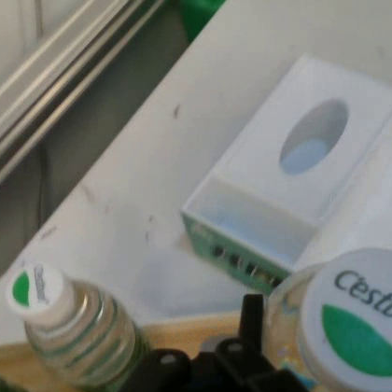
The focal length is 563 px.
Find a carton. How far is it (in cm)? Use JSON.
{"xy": [307, 177], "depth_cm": 45.5}
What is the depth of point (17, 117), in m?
0.661
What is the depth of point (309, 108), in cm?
49.4
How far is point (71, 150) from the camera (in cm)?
87.6
